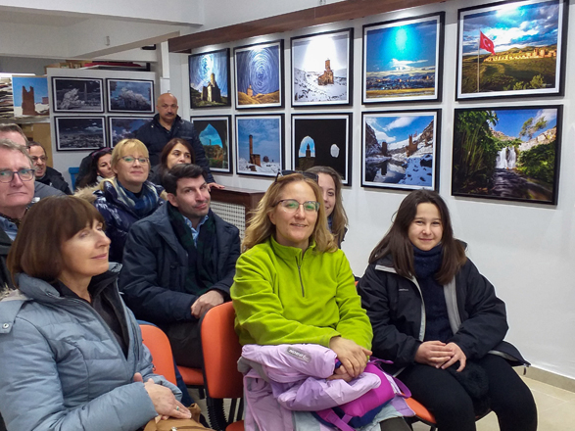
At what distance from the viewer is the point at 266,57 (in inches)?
212

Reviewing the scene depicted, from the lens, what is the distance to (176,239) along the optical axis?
292 centimetres

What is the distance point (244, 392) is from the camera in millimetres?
2222

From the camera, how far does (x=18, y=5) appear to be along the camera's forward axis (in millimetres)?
5469

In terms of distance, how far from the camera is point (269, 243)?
2.40 m

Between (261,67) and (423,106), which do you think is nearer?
(423,106)

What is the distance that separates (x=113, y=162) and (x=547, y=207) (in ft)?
8.42

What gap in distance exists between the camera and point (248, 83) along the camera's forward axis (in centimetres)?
563

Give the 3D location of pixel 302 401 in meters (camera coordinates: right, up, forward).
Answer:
(0.05, -0.61, 2.01)

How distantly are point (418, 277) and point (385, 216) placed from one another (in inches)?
79.1

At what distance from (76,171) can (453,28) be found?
18.2 ft

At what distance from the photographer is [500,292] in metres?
3.82

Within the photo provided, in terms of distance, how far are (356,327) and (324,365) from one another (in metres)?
0.33

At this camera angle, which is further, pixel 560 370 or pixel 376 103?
pixel 376 103

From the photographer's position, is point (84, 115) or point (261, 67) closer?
point (261, 67)

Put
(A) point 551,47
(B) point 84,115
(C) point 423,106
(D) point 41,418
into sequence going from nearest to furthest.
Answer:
1. (D) point 41,418
2. (A) point 551,47
3. (C) point 423,106
4. (B) point 84,115

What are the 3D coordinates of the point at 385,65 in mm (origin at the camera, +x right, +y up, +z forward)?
(705, 1082, 4343)

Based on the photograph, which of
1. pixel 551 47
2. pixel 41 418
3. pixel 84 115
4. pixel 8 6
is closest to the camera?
pixel 41 418

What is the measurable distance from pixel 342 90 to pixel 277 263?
2698 mm

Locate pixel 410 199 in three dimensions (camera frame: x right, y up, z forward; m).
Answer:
(0.54, 0.07, 2.65)

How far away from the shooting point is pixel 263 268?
2.27 meters

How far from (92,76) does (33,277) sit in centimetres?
671

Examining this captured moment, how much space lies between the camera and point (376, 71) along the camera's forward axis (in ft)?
14.5
